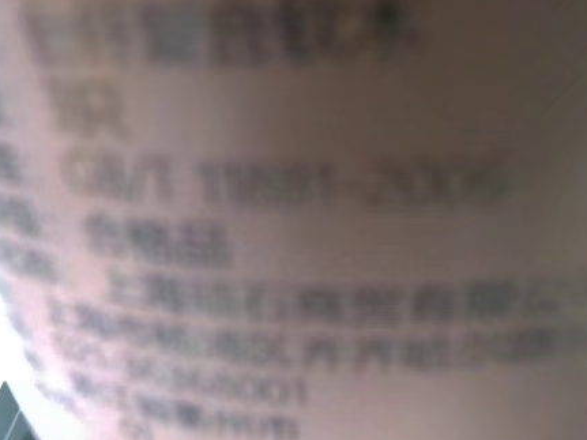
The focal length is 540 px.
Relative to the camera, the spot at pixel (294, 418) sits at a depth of 2.2 in.
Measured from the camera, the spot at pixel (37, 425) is 2.6 in away.
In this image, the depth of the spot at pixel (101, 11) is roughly 1.6 in.
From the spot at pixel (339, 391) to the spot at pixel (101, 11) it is 1.6 in.
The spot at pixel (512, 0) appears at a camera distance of 1.5 in.
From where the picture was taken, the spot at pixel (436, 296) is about 1.9 in away.
